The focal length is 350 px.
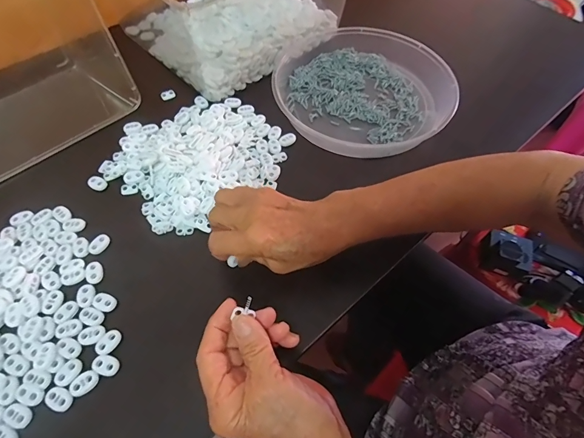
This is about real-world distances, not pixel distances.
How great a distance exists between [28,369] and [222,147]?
27.9cm

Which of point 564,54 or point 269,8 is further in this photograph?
point 564,54

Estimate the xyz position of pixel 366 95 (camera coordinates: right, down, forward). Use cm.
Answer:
(10.4, -17.4, 48.8)

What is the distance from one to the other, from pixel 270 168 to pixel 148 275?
177mm

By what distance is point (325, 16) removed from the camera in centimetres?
54.0

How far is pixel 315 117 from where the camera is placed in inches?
18.39

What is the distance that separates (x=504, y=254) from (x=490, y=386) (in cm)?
40.8

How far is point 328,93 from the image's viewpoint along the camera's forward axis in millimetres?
486

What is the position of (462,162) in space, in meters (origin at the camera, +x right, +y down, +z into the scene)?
(0.155, -0.052, 0.318)

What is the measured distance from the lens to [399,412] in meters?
0.396

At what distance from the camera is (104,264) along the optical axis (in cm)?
35.2

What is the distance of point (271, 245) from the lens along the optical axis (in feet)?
0.933

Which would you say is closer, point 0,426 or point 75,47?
point 0,426

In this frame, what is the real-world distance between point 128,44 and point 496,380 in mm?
660

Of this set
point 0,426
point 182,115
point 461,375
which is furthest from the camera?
point 182,115

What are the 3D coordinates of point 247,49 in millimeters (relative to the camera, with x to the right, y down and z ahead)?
(-59, -225, 459)

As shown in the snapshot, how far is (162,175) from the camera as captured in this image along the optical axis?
0.396 meters

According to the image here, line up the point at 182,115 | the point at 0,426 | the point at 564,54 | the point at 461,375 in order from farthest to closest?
1. the point at 564,54
2. the point at 182,115
3. the point at 461,375
4. the point at 0,426

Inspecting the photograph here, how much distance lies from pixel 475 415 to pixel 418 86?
0.408 meters

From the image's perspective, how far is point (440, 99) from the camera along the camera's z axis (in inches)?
18.29

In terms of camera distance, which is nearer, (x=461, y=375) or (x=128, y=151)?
(x=461, y=375)

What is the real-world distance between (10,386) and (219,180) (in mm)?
257

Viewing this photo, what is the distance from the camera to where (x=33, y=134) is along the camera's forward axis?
490 millimetres
